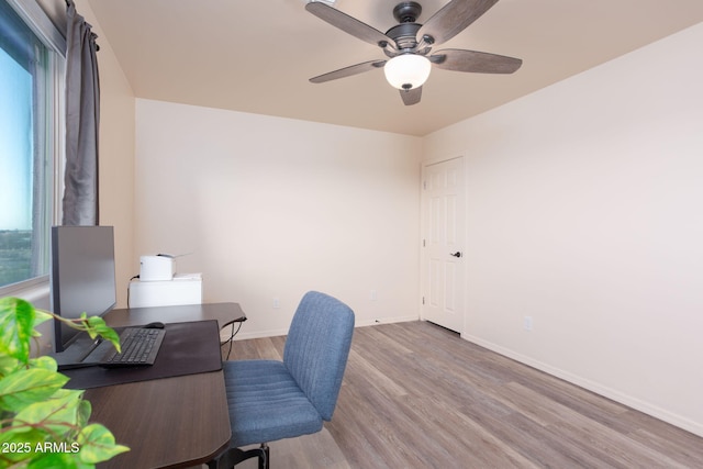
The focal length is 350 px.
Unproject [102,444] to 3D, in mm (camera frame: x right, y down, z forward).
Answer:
(-227, 191, 316)

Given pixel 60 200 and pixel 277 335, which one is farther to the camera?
pixel 277 335

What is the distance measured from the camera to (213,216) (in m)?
3.58

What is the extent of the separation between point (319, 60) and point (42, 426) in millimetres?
2677

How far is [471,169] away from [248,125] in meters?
2.44

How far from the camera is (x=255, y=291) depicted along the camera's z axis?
3.75 m

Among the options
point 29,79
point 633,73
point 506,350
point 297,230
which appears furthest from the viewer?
point 297,230

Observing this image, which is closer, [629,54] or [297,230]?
[629,54]

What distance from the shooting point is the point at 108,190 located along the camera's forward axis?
2461mm

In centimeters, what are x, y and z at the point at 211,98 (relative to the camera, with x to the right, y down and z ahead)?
(-133, -129, 329)

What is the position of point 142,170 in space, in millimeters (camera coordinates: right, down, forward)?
(-2001, -609, 3318)

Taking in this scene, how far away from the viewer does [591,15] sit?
201cm

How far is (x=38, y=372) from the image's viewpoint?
0.34 meters

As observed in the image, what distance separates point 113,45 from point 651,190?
377 cm

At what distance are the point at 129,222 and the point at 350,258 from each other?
7.55 feet

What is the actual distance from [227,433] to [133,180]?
3.11 m

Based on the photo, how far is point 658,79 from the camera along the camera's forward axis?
2.29 metres

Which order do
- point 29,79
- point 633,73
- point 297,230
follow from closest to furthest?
point 29,79 < point 633,73 < point 297,230

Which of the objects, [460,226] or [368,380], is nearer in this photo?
[368,380]

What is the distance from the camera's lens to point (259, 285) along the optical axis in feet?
12.4

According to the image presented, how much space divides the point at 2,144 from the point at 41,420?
1.70 metres

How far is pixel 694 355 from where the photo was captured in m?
2.12

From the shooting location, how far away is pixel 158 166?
3.38m
